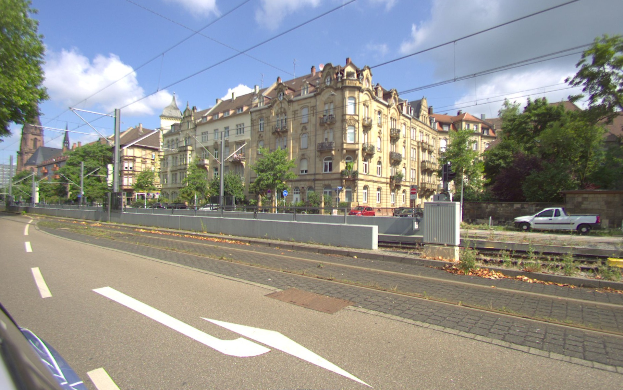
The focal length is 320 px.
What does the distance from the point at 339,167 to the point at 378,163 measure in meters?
10.2

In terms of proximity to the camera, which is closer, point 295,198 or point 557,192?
point 557,192

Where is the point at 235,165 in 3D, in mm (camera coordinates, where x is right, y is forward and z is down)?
(-12214, 55383, -4671)

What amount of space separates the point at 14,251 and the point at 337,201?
114ft

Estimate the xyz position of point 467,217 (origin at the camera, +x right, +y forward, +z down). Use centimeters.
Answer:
(1319, 2652, 187)

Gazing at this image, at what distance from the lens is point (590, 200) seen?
71.5 ft

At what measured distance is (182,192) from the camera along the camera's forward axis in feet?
182

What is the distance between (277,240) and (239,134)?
4700 centimetres

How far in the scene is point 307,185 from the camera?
1775 inches

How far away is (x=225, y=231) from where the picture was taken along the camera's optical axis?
1285 cm

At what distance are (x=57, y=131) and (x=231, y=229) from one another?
13.2 m

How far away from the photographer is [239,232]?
12320mm

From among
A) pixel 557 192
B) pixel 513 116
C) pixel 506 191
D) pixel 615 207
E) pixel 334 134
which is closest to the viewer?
pixel 615 207

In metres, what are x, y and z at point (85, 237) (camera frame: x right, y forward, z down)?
(-8.84, 12.92, 1.67)

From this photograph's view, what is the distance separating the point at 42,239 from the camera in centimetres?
1213

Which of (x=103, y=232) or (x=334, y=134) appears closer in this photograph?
(x=103, y=232)

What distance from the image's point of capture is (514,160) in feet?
93.8

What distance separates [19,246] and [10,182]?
43270 mm

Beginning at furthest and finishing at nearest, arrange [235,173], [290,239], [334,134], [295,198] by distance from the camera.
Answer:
[235,173], [295,198], [334,134], [290,239]

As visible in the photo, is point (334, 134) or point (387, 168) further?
point (387, 168)

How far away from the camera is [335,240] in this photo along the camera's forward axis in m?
9.52

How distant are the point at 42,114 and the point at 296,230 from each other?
31766mm

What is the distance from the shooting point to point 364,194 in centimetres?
4393
